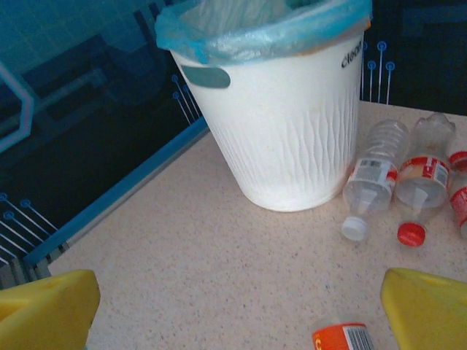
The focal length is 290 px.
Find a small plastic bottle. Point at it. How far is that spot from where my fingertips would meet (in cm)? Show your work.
Where the fingertips would meet: pixel (238, 283), depth ≈ 9.3 cm
Small plastic bottle: pixel (368, 187), depth ≈ 40.0 cm
Ahead = object depth − fingertip depth = 40.0 − 9.3 = 30.7 cm
Right of the fingertips ≈ 18.7 cm
Down from the fingertips ≈ -2.1 cm
Straight-line distance = √(ahead² + right² + down²) = √(30.7² + 18.7² + (-2.1)²) = 36.0 cm
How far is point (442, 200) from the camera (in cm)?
37.1
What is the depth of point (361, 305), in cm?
34.9
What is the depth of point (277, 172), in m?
0.408
